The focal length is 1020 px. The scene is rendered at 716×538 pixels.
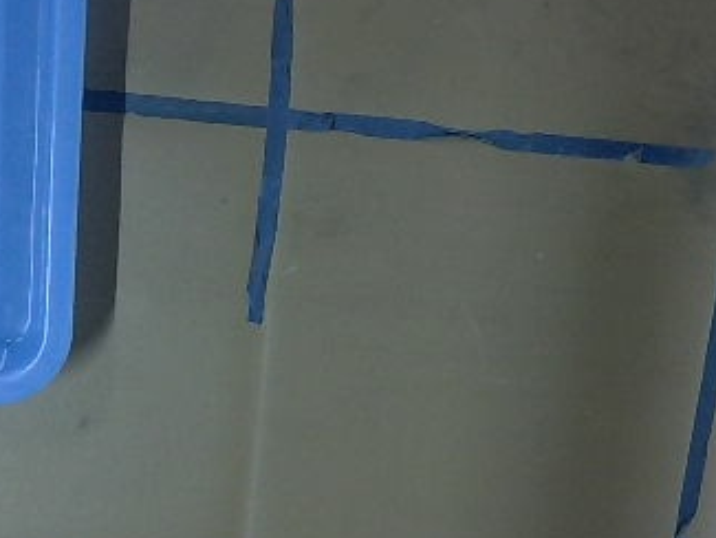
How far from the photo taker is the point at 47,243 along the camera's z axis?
1.533 ft

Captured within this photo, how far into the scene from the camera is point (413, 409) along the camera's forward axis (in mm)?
525

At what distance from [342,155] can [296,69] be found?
0.047 m

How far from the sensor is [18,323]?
49.7 centimetres

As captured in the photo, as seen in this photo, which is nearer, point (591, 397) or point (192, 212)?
point (192, 212)

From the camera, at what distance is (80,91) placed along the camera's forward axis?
0.452 metres

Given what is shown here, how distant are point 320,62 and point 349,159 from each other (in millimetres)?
48

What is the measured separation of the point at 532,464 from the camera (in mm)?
536

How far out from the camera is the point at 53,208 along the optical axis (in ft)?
1.512

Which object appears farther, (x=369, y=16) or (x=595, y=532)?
(x=595, y=532)

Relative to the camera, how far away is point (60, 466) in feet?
1.686

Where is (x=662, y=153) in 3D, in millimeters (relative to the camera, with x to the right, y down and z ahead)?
(152, -58, 512)

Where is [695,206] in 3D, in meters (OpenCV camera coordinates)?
(0.171, -0.032, 0.518)

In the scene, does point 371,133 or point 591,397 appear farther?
point 591,397

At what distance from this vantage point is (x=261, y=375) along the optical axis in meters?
0.515

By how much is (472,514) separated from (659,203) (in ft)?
0.618

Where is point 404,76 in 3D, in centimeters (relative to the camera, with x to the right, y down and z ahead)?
(2.2, -9.3, 49.4)

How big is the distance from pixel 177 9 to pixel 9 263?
14.6 cm

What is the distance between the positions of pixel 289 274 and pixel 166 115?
0.097 metres

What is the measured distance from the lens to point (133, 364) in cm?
50.7

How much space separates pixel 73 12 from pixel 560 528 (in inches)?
14.02
